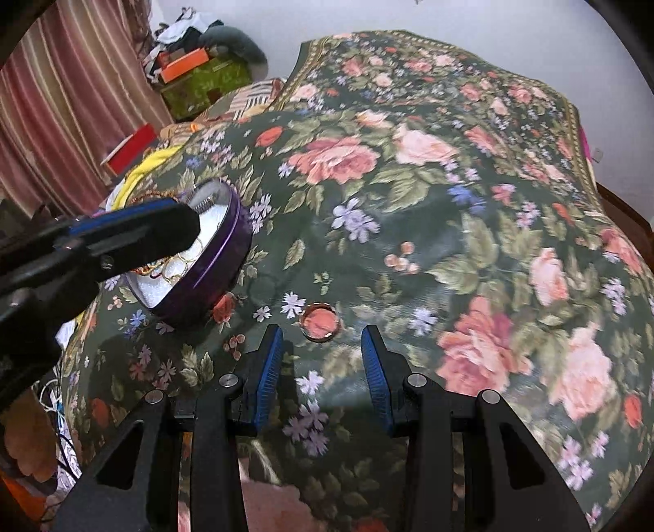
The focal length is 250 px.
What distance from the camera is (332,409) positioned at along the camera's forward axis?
11.1cm

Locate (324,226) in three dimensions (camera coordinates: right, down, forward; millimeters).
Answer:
(3, -26, 148)

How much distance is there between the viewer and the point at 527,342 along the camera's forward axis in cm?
9.9

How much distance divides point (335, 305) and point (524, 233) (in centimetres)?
12.7

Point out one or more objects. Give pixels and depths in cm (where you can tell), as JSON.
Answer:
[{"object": "curtain", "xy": [61, 102]}, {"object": "pink stone", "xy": [320, 321], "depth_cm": 13.8}]

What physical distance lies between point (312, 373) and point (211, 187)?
139 mm

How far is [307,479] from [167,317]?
0.116 meters

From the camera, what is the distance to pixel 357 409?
0.110 meters

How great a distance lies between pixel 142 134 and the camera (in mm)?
804

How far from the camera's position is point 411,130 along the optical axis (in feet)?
0.601

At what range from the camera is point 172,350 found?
0.449 feet

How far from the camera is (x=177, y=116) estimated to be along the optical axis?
1.269 meters

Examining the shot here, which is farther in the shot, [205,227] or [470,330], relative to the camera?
[205,227]

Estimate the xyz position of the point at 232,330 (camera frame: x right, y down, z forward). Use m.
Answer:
(-0.051, 0.035, 0.140)

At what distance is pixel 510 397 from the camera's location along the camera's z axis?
87mm

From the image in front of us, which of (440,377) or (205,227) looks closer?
(440,377)

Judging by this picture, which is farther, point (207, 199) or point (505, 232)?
point (207, 199)

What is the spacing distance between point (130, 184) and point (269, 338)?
0.471 m
